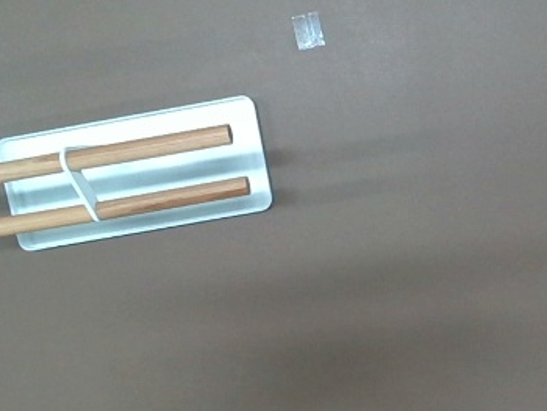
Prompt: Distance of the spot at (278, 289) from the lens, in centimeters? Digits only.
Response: 57.5

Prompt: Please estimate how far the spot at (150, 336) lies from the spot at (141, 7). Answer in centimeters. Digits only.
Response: 30.4

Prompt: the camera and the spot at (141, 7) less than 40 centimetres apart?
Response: No

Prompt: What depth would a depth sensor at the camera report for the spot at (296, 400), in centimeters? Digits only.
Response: 58.5

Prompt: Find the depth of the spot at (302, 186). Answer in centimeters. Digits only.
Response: 56.1

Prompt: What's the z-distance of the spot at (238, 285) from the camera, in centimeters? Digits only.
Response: 58.0

